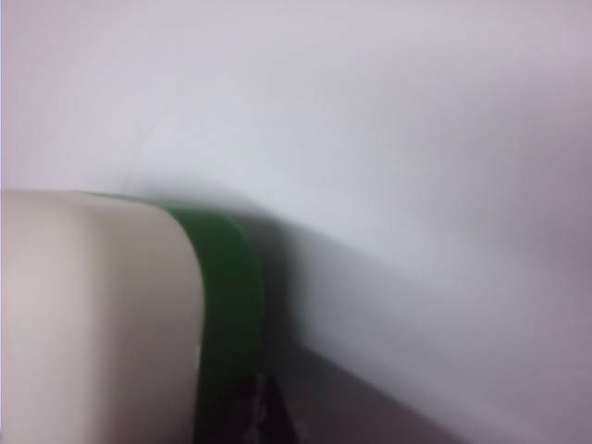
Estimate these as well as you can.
please estimate depth for the point at (158, 194)
Round it.
Answer: Approx. 0.16m
Given the point at (152, 66) and the point at (25, 60), return the one closer to the camera.
Answer: The point at (152, 66)
Please determine how far apart the point at (479, 203) and the point at (188, 177) are. Round it.
Answer: Approx. 0.10m
Estimate the camera's range to the point at (188, 177). Round it.
Answer: Approx. 0.15m
